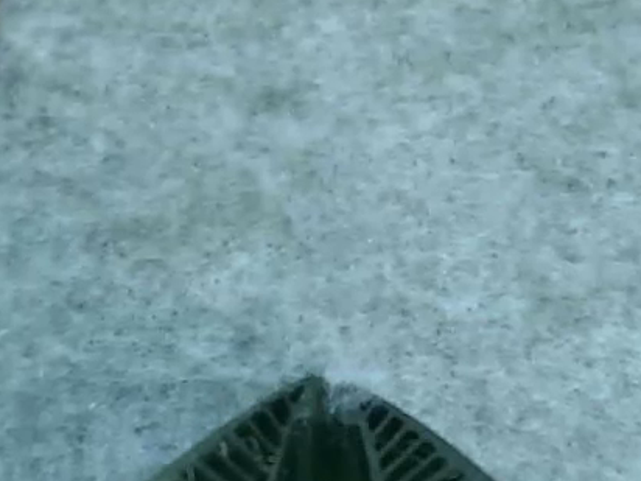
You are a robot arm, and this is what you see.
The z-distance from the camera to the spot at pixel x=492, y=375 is 145mm.
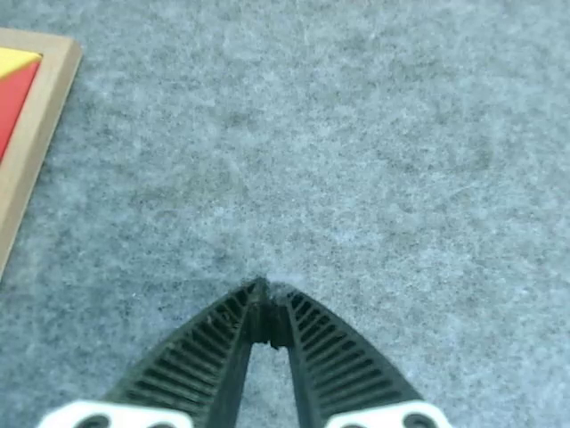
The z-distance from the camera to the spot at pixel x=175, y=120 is 166mm.
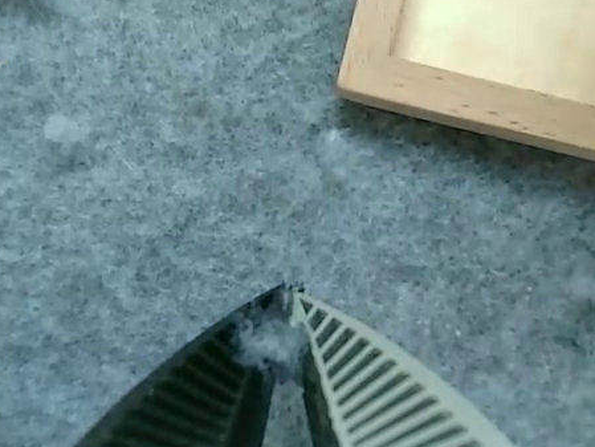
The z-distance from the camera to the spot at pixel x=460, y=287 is 130mm.
